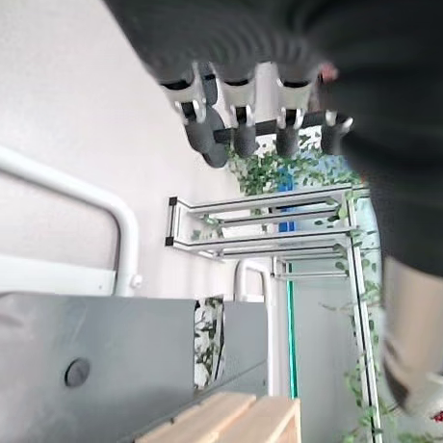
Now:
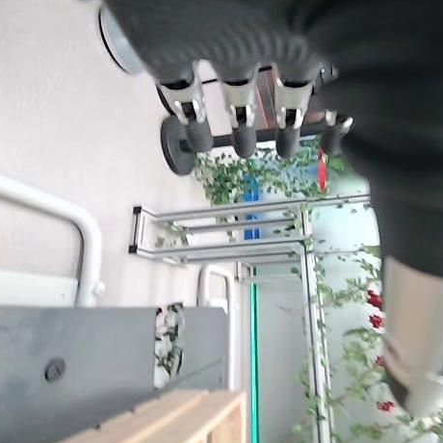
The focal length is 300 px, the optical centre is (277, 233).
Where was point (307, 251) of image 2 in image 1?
[354, 244]
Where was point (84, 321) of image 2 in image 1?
[114, 312]
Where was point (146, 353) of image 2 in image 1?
[186, 352]
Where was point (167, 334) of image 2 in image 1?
[205, 330]
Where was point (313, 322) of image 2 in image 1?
[364, 322]
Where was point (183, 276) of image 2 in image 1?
[219, 271]
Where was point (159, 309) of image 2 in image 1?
[197, 303]
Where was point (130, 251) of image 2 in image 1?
[167, 244]
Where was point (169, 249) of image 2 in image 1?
[205, 242]
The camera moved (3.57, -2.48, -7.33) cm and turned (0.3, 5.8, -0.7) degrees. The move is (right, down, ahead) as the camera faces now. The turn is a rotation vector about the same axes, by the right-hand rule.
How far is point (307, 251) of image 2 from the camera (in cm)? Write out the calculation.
In image 1: (354, 244)
Lens distortion: small
With the camera's turn undone = (354, 244) rotated by (-0.3, -5.8, 0.7) degrees = (322, 246)
Shift in x = 322 - 307 = 15 px
Pixels from centre = 322 - 277 = 45 px
Depth = (focal length × move right - pixels from centre × move ahead) / shift = (300 × 3.57 - 45 × (-7.33)) / 15 = (1071 - (-329.85)) / 15 = 1400.85 / 15 = 93.4 cm
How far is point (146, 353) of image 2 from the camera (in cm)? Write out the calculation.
In image 1: (186, 352)
Lens distortion: small
With the camera's turn undone = (186, 352) rotated by (-0.3, -5.8, 0.7) degrees = (150, 357)
Shift in x = 150 - 146 = 4 px, too small to triangulate
Depth by eye ≈ 42.6 cm
